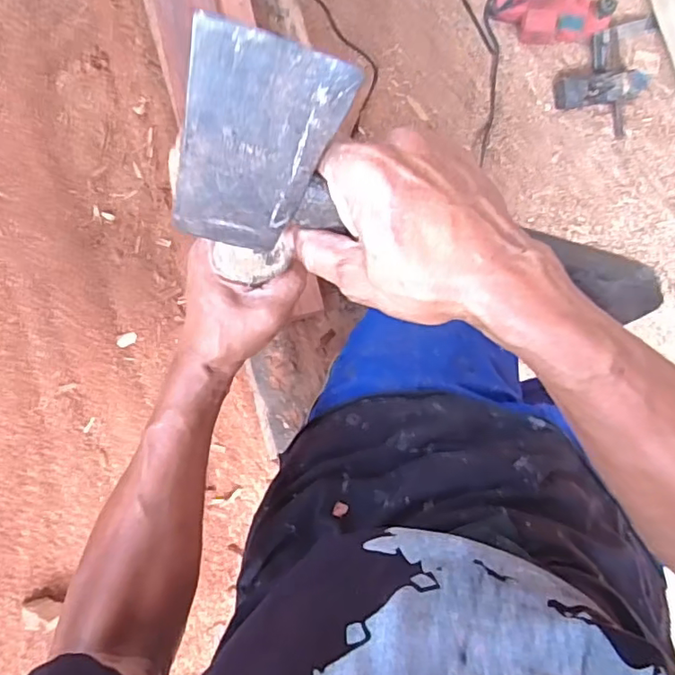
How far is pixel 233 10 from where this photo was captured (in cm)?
62.5

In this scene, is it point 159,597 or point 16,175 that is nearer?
point 159,597

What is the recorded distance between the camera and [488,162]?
133.2cm

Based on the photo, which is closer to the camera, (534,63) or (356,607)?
(356,607)

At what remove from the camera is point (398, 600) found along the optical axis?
0.330m

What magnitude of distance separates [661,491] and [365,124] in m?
1.203

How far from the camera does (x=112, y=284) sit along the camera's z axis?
2.435ft

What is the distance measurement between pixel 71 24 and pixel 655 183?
127.3 centimetres

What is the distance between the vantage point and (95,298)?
74.3 cm

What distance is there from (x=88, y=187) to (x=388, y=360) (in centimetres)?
49.1

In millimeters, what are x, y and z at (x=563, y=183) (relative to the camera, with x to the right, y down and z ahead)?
(527, -362, 1356)

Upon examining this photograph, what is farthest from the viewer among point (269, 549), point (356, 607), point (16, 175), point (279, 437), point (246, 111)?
point (16, 175)

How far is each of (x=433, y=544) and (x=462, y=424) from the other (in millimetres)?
142

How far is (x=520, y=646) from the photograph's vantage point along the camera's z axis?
303mm

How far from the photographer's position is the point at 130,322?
0.745 m

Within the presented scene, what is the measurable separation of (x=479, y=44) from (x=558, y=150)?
0.313 m

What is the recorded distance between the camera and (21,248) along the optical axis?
73.5 centimetres

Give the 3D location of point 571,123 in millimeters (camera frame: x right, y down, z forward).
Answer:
(549, -505, 1360)

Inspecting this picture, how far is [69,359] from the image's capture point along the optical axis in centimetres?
74.8

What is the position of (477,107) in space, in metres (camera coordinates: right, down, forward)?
(0.326, -0.540, 1.341)

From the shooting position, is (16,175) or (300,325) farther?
(16,175)

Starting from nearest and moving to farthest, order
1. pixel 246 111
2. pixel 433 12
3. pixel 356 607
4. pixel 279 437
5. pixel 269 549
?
1. pixel 246 111
2. pixel 356 607
3. pixel 269 549
4. pixel 279 437
5. pixel 433 12

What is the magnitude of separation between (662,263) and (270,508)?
1.210 m
